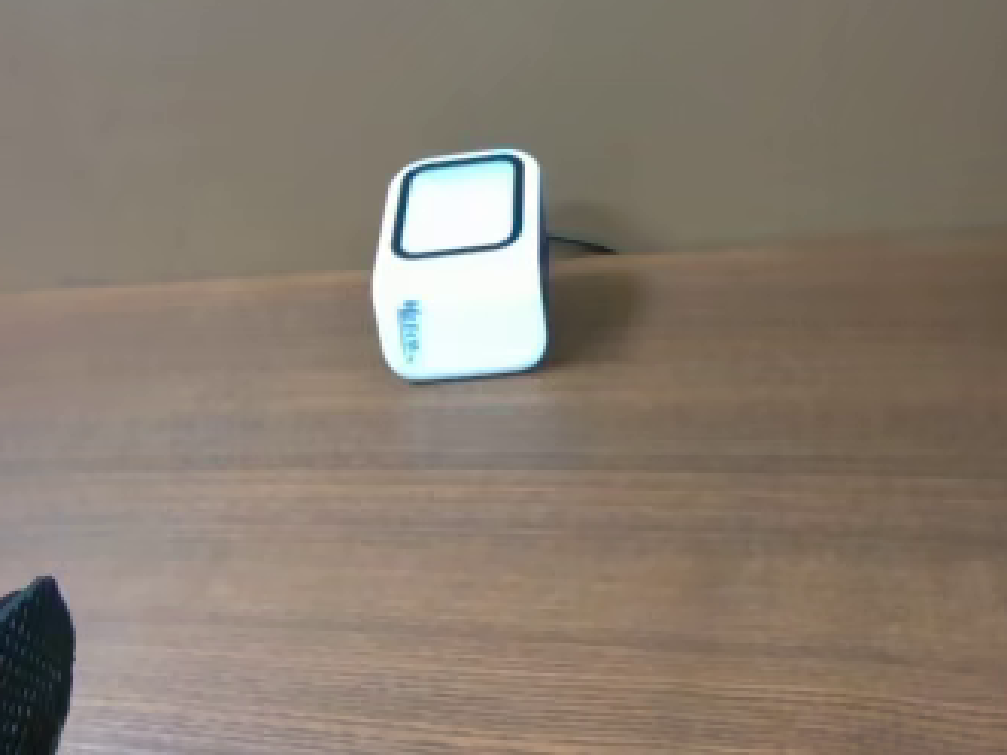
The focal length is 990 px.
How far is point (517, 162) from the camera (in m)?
0.567
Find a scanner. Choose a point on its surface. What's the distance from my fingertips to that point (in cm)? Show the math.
Where the fingertips would meet: pixel (544, 640), depth ≈ 9.5 cm
Scanner: pixel (465, 268), depth ≈ 50.8 cm
Ahead = object depth - fingertip depth = 50.8 - 9.5 = 41.3 cm
Right of the fingertips ≈ -4.1 cm
Down from the fingertips ≈ -4.0 cm
Total distance = √(ahead² + right² + down²) = √(41.3² + (-4.1)² + (-4.0)²) = 41.7 cm
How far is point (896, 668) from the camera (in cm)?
31.2
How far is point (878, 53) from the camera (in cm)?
55.5
